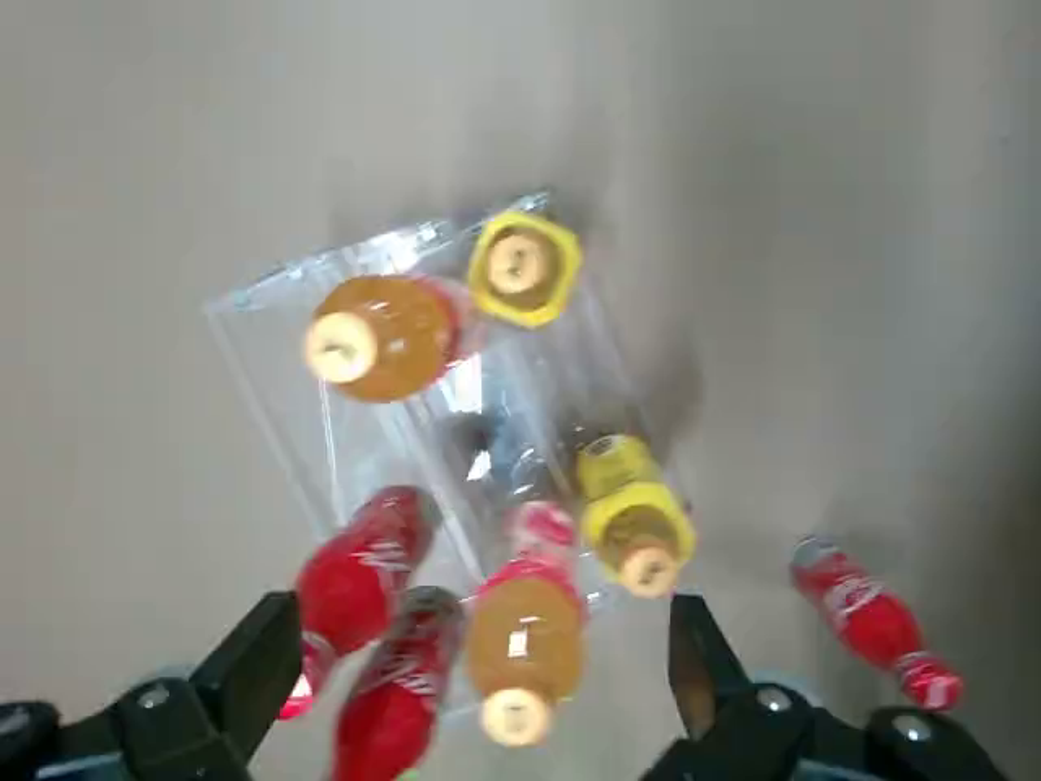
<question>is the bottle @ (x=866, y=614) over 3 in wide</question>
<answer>No</answer>
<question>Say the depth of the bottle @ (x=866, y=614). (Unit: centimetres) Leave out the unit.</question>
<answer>44.5</answer>
